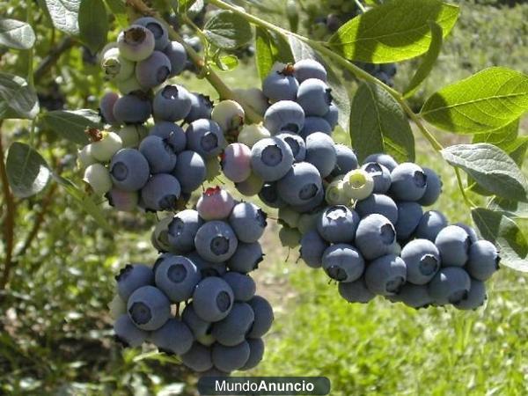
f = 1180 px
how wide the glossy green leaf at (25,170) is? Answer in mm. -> 18 mm, roughly.
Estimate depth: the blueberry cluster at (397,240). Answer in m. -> 0.424 m, roughly.
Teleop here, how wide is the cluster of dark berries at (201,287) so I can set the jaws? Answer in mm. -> Probably around 60 mm.
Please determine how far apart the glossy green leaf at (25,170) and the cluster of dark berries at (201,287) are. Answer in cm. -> Around 13.5 cm.
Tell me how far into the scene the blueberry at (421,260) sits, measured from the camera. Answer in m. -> The depth is 0.405 m.
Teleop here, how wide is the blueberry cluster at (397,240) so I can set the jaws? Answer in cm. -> Probably around 6.1 cm.
